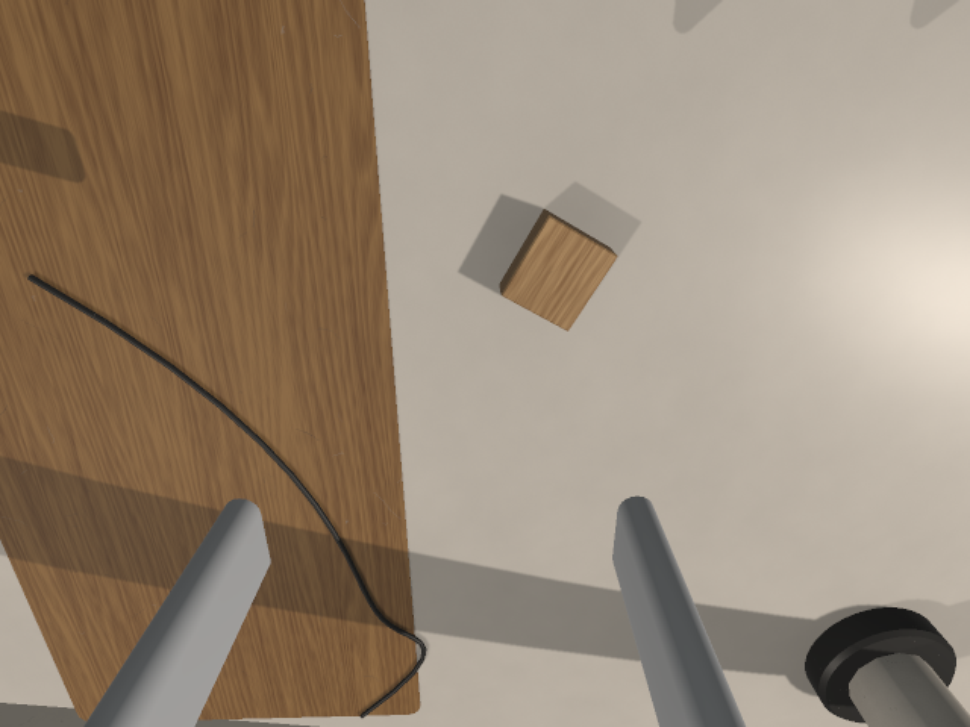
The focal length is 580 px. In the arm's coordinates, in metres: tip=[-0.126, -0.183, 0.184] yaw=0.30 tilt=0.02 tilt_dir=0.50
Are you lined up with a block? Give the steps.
Block: pixel (556, 270)
Spot straight below the gripper: (458, 290)
Error right in the image ≈ 0.046 m
Error up in the image ≈ 0.015 m
Image right, in the arm's axes = (cos(yaw), sin(yaw)) = (cos(0.30), sin(0.30)) = (0.955, 0.296)
Image up, in the arm's axes = (-sin(yaw), cos(yaw)) = (-0.296, 0.955)
Move = error right × image right + error up × image up = 0.046 × (0.955, 0.296) + 0.015 × (-0.296, 0.955) = (0.039, 0.028) m
New position = tip + move = (-0.126, -0.183) + (0.039, 0.028) = (-0.087, -0.155) m
Length of the move = √(0.039² + 0.028²) = 0.048 m
Lined up (within 0.02 m)? 0.048 ≥ 0.02, so no
